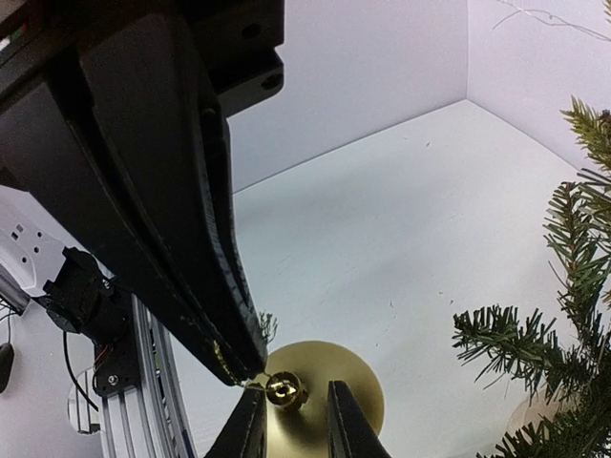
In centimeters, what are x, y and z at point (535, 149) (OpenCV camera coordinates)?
(43.1, -14.7, 48.1)

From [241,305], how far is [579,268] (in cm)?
15.4

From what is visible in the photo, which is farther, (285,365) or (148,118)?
(285,365)

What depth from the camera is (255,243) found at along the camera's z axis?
0.479 m

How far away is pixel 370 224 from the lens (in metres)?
0.454

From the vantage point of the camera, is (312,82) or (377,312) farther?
(312,82)

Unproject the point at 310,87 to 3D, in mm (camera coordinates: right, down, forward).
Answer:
(19, -231, 499)

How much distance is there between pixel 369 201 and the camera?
485 millimetres

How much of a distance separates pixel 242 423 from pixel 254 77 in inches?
3.88

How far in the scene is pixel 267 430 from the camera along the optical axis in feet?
0.323

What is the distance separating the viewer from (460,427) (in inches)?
9.95

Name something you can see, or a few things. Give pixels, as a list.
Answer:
- gold ball ornament (346, 377)

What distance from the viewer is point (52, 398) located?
1.150 ft

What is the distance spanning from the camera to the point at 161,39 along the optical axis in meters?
0.047

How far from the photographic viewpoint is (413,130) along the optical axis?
0.586 m

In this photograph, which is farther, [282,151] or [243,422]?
[282,151]

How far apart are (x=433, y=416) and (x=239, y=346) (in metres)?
0.296

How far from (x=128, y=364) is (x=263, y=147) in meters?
0.393
